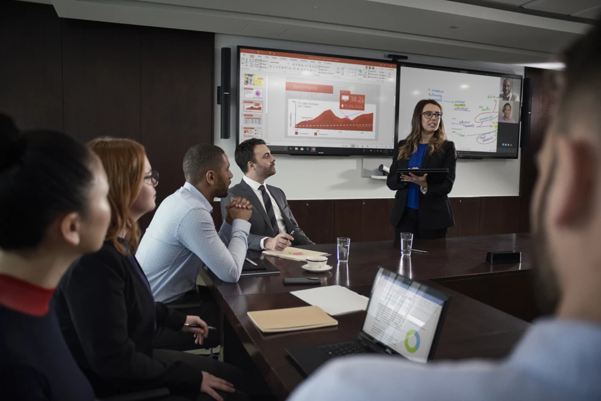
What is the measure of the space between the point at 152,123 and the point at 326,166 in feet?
6.10

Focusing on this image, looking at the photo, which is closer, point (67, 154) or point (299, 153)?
point (67, 154)

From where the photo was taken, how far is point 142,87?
13.4ft

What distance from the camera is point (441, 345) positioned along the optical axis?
1.21 m

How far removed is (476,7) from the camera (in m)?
3.89

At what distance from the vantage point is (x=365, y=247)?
2.62 meters

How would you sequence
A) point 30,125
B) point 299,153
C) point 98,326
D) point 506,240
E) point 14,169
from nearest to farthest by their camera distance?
1. point 14,169
2. point 98,326
3. point 506,240
4. point 30,125
5. point 299,153

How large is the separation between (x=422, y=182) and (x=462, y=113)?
257 cm

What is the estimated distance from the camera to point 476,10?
3.88m

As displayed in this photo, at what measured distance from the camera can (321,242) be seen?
4.72 meters

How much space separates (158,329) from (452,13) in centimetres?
346

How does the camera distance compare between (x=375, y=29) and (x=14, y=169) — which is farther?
(x=375, y=29)

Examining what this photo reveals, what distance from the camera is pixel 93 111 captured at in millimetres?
3975

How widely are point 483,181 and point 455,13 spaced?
8.09 ft

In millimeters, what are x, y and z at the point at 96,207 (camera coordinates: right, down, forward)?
(-454, 16, 963)

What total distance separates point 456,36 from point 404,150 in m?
1.79

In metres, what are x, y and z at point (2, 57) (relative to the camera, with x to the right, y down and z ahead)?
(-2.55, -1.22, 3.69)

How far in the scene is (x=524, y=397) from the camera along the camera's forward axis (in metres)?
0.31

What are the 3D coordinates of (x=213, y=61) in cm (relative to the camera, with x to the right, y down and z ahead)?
(-86, -138, 429)

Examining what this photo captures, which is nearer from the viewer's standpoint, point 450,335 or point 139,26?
point 450,335

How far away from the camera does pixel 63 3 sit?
11.1ft

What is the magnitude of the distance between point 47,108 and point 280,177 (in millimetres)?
2253

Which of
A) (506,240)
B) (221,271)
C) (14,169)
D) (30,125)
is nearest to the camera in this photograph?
(14,169)
